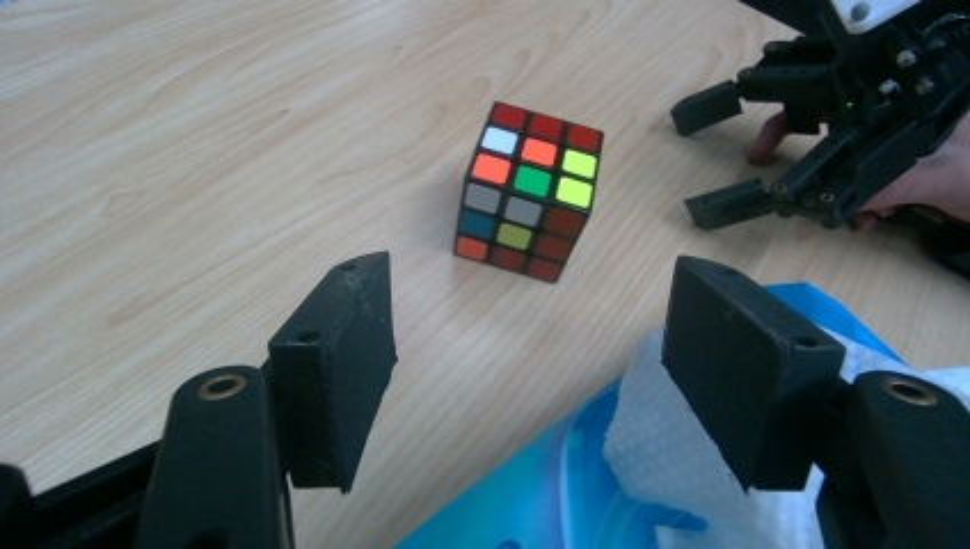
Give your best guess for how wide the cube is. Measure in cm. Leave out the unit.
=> 5.4
